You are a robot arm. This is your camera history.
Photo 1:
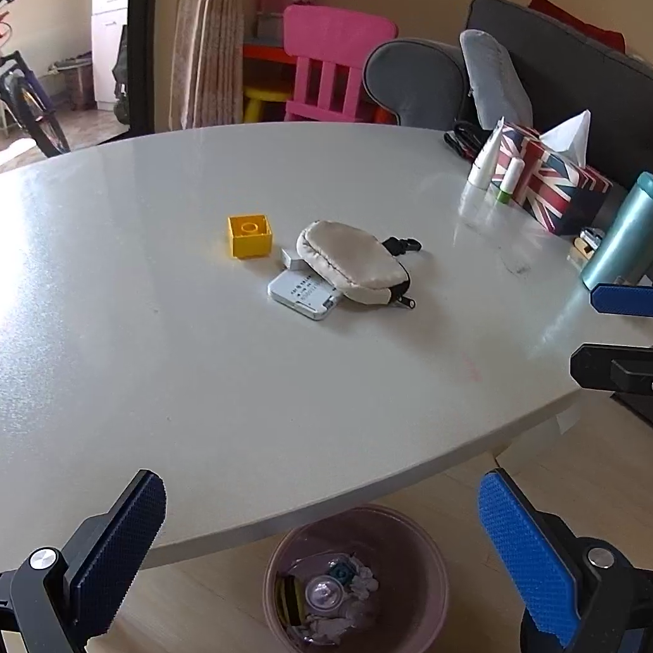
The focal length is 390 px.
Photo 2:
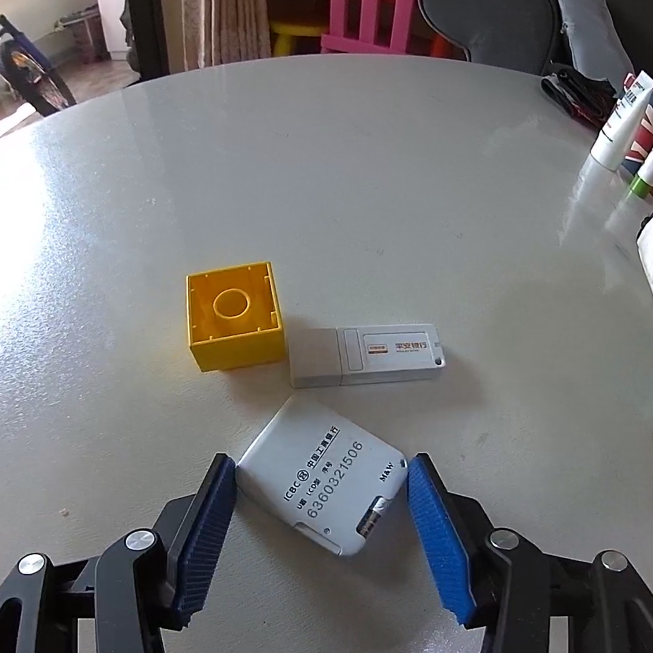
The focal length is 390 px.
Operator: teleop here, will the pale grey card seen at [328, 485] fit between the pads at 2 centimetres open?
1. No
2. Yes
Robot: 1
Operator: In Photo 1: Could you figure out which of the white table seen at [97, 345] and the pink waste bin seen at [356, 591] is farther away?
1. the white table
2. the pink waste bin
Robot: 2
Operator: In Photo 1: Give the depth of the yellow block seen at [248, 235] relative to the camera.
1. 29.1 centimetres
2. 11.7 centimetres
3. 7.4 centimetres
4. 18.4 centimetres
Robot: 1
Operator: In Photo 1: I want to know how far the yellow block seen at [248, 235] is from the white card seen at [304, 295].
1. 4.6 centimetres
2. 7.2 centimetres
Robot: 2
